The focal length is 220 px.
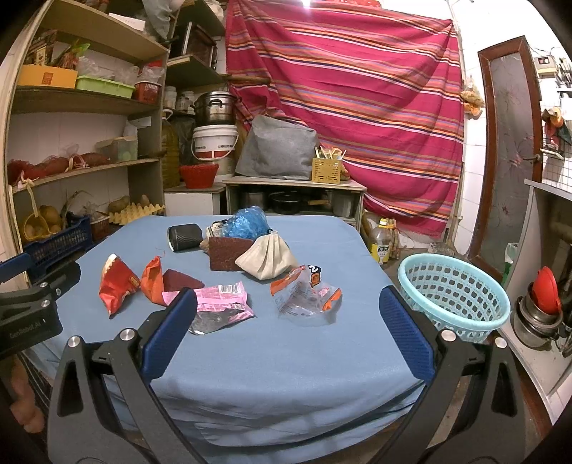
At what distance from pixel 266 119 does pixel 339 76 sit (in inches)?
23.43

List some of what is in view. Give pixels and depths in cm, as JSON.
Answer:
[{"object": "pink foil wrapper", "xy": [218, 303], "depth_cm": 27.0}, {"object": "blue-covered table", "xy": [286, 357], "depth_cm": 22.0}, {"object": "light blue plastic basket", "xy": [453, 296], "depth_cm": 38.9}, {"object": "cream cloth pouch", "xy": [266, 260], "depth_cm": 37.0}, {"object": "crumpled blue plastic bag", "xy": [246, 222], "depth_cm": 40.9}]

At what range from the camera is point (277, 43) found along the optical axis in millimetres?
1155

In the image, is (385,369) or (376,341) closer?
(385,369)

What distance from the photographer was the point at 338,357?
0.716ft

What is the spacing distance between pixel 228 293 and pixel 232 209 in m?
0.983

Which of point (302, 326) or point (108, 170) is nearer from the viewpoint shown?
point (302, 326)

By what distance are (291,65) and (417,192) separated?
1296 mm

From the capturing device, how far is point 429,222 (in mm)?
1525

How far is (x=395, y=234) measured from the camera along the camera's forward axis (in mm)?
1497

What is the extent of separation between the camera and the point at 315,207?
4.241ft

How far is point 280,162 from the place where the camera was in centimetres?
119.2

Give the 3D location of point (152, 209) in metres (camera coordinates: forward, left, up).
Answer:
(1.002, 0.696, 0.095)

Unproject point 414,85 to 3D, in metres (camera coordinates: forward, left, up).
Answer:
(1.159, -0.935, 1.033)

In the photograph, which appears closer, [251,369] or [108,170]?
[251,369]

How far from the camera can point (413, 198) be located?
1478mm

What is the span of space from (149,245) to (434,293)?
0.710 metres

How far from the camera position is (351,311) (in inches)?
11.65
